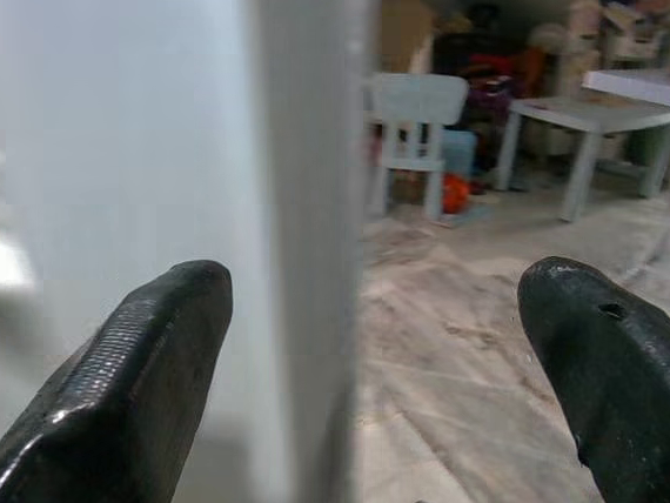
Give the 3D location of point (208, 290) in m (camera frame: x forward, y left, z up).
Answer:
(0.087, 0.023, -0.007)

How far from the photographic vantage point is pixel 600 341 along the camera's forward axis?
2.88 inches

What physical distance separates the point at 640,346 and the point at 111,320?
0.076 meters

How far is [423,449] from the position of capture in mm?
1056

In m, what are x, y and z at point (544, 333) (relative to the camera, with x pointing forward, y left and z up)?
(0.093, -0.041, -0.016)

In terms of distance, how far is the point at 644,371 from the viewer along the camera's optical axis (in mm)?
64

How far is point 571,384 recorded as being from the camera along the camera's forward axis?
81 millimetres

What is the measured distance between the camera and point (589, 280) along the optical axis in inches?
3.36

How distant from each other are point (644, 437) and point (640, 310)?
19 mm

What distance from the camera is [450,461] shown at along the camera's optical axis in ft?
3.380

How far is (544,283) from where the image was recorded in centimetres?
9.3

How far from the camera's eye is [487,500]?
95.5 centimetres

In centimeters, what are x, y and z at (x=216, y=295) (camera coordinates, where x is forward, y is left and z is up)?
(9.1, 2.2, -0.8)

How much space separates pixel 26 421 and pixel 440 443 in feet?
3.690

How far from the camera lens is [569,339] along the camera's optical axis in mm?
81
